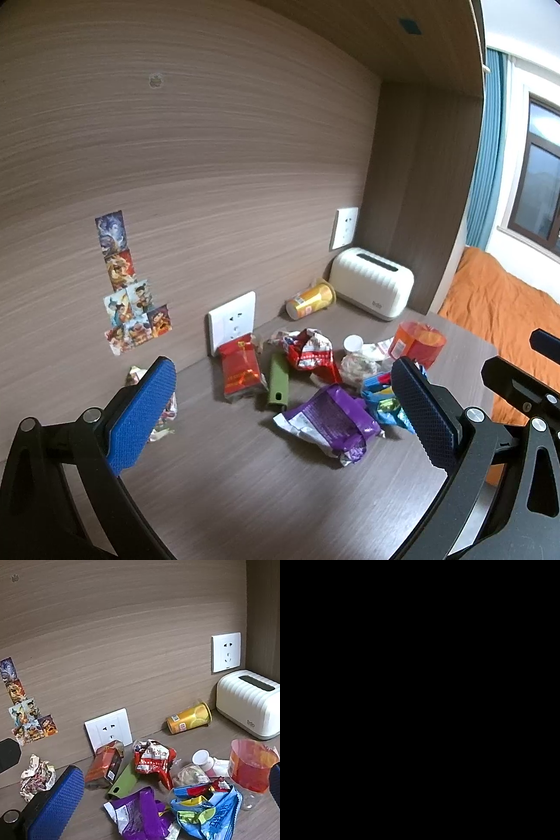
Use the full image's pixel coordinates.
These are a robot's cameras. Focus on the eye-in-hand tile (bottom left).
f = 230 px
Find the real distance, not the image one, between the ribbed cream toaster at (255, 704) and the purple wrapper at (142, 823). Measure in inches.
approx 12.1 inches
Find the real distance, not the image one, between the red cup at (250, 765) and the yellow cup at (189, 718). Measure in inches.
approx 9.0 inches
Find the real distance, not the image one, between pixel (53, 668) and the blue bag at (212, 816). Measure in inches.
approx 12.9 inches
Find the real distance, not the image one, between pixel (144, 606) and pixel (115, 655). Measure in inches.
approx 4.0 inches
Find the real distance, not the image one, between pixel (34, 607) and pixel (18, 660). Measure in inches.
approx 3.5 inches
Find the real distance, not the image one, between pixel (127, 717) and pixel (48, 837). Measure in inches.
approx 15.3 inches
